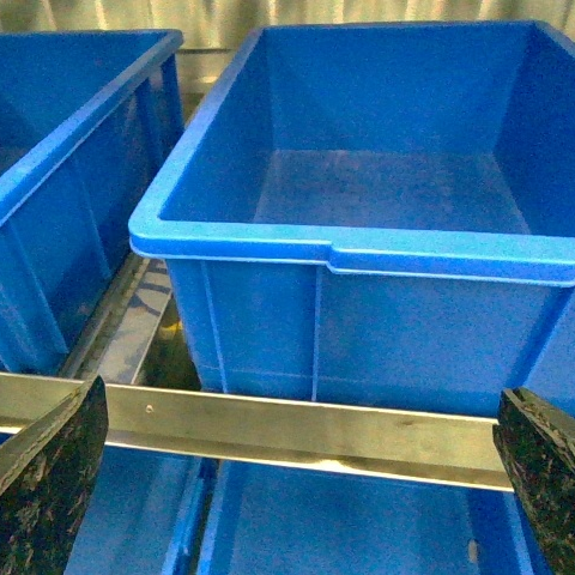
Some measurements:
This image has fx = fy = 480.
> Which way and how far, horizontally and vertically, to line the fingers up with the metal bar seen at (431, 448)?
right 10.7 centimetres, then down 18.6 centimetres
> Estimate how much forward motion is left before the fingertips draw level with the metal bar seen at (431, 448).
15.4 centimetres
